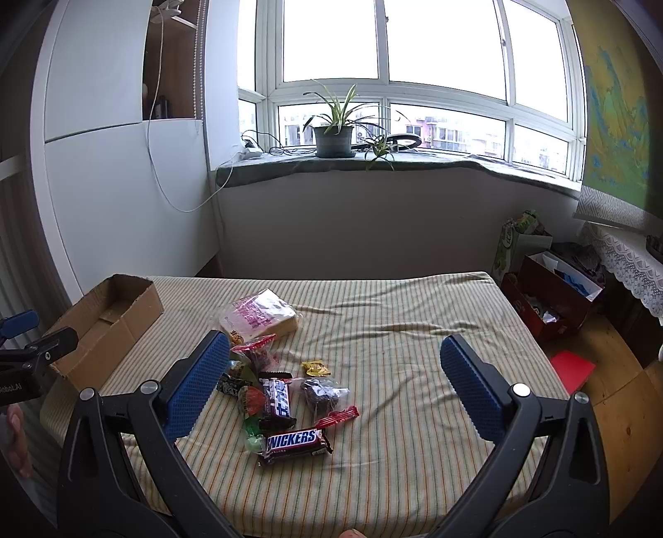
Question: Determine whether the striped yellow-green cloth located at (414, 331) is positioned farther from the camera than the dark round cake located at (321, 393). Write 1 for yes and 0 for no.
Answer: 1

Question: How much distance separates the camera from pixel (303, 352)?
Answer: 33.2cm

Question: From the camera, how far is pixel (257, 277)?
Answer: 99.0cm

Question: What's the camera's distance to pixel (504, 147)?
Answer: 132.2cm

